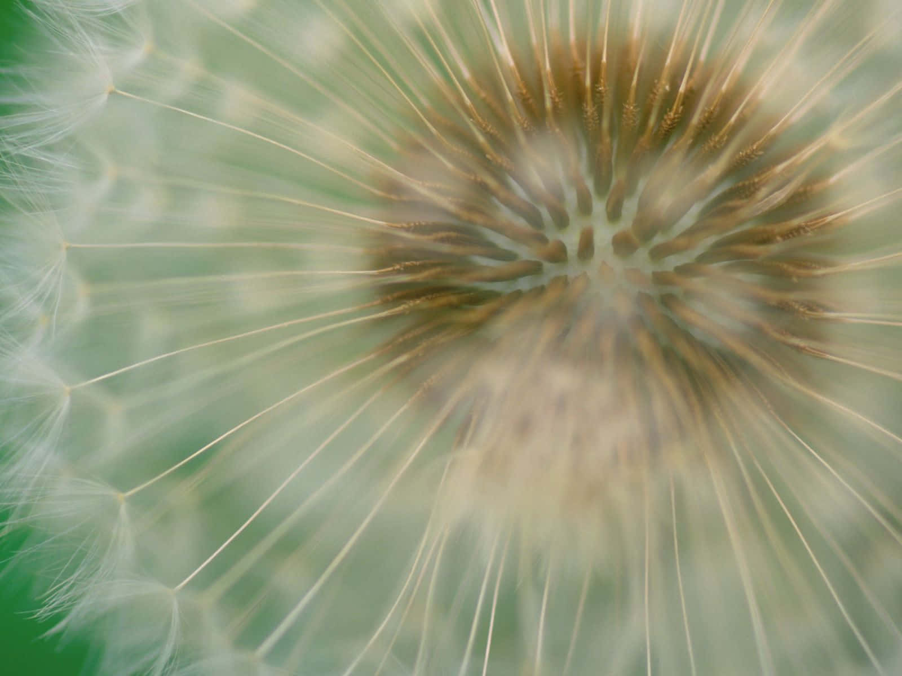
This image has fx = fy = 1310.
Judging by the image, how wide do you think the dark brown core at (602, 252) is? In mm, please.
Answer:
14 mm
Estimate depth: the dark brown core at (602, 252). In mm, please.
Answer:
41 mm
